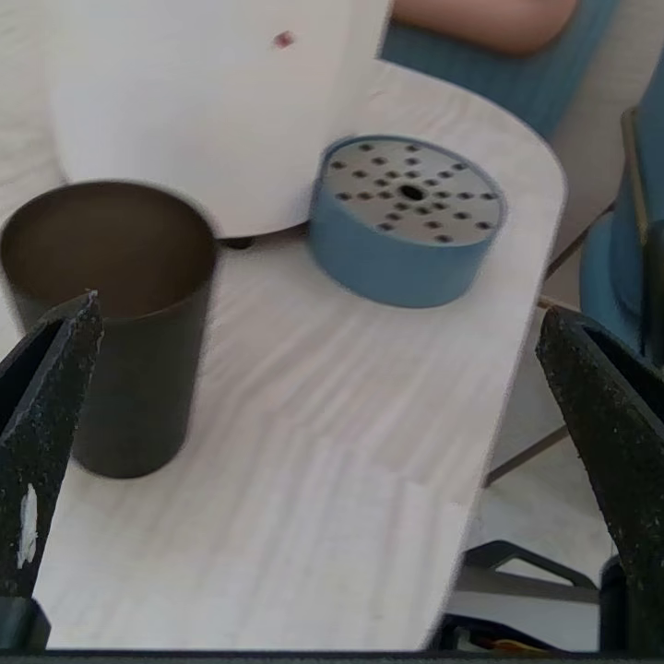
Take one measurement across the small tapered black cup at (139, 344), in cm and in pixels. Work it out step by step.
Actual span ≈ 12.9 cm
Endpoints: (82, 184), (177, 451)
Span in pixels = √((177 - 82)² + (451 - 184)²) = 283 px
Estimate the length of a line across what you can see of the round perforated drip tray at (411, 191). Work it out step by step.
Actual span ≈ 11.8 cm
Endpoints: (326, 172), (503, 212)
Span in pixels = √((503 - 326)² + (212 - 172)²) = 181 px
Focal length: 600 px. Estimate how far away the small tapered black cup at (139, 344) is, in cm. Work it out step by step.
Distance from the camera = focal length × actual span / span in pixels = 600 × 12.9 / 283 = 27.3 cm
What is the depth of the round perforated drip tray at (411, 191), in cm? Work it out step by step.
Distance from the camera = focal length × actual span / span in pixels = 600 × 11.8 / 181 = 39.1 cm
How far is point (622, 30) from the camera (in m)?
1.13
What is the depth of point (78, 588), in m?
0.25
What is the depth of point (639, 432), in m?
0.09
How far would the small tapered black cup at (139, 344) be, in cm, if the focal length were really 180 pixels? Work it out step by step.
Distance from the camera = focal length × actual span / span in pixels = 180 × 12.9 / 283 = 8.2 cm
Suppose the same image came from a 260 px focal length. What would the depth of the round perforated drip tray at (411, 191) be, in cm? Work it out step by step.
Distance from the camera = focal length × actual span / span in pixels = 260 × 11.8 / 181 = 17.0 cm
